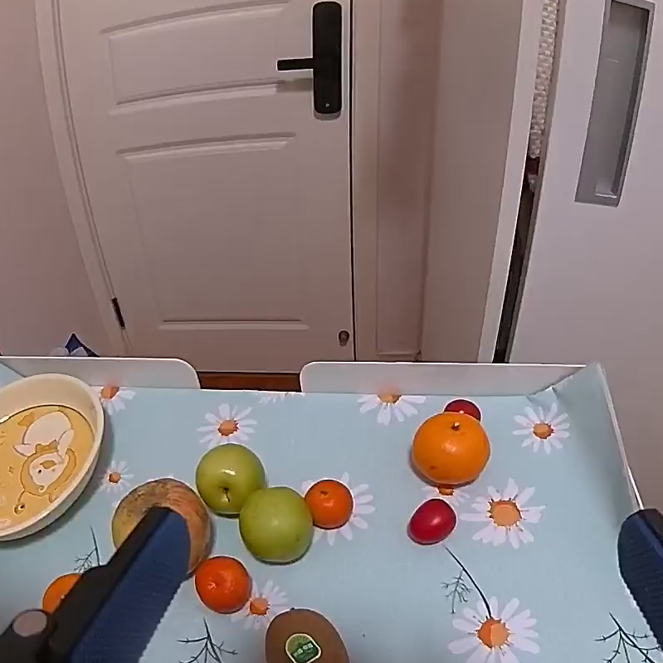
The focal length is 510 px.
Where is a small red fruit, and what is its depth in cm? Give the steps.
Position in the image: (433, 521)
Opposite edges: (414, 540), (449, 505)
Apparent size = sqrt((449 - 414)**2 + (540 - 505)**2) = 49 px
Real size ~ 3.6 cm
Distance = focal length * real size / apparent size = 510 * 3.6 / 49 = 37.5 cm
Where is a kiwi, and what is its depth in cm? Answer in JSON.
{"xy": [304, 648], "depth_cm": 26.3}
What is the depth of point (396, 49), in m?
0.984
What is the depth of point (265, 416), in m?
0.455
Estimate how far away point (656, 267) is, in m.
0.481
